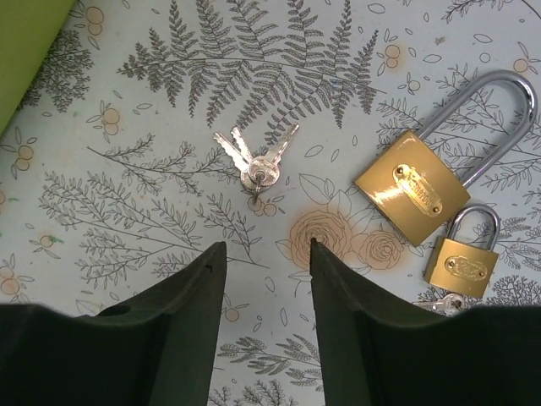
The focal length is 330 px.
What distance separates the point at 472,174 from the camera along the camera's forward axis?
0.669ft

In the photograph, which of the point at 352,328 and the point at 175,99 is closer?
the point at 352,328

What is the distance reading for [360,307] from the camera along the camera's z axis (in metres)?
0.078

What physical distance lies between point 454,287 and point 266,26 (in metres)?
0.198

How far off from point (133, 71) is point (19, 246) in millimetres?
138

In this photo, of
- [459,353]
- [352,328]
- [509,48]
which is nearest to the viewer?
[459,353]

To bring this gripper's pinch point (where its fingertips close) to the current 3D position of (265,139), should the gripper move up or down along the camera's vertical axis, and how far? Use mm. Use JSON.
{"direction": "up", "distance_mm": 61}

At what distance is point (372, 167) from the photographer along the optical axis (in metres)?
0.197

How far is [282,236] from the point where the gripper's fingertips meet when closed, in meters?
0.067

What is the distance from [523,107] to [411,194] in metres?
0.091

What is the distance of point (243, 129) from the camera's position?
20.6cm

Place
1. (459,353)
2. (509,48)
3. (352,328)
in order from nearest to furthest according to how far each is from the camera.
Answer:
(459,353) < (352,328) < (509,48)

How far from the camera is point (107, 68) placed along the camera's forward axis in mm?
202

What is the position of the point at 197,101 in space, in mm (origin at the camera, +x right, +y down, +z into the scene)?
(-45, -65, 204)

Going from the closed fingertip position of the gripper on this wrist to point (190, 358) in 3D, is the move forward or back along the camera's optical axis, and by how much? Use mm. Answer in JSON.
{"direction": "back", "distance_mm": 68}

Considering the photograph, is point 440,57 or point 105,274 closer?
point 440,57

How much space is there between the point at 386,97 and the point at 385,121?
14mm

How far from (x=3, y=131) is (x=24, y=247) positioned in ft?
0.248

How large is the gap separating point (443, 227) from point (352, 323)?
172 mm

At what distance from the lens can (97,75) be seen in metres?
0.203

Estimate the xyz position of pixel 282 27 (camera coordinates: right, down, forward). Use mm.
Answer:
(7, -108, 198)

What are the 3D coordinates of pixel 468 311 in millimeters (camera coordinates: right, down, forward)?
(21, 11, 35)

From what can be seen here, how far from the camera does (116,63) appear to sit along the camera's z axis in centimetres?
20.2

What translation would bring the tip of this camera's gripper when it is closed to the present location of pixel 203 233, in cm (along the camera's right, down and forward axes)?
(-4.2, -0.2, 6.6)

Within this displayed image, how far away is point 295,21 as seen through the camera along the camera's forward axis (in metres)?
0.198

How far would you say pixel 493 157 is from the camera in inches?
7.81

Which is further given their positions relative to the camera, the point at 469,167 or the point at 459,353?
the point at 469,167
